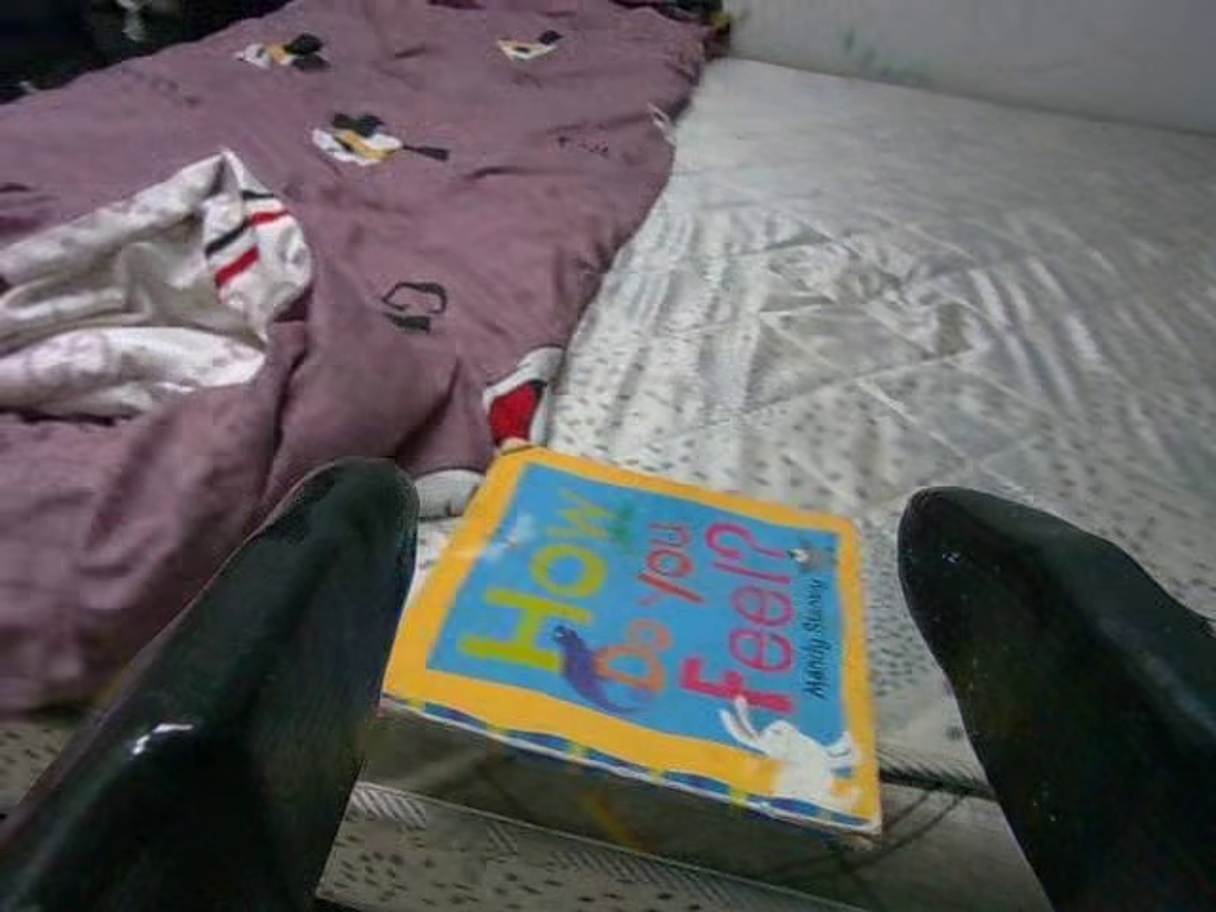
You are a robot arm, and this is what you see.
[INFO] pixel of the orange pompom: Orange pompom not found
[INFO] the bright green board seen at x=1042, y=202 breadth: Not in the image
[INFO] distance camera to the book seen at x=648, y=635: 12.6 inches
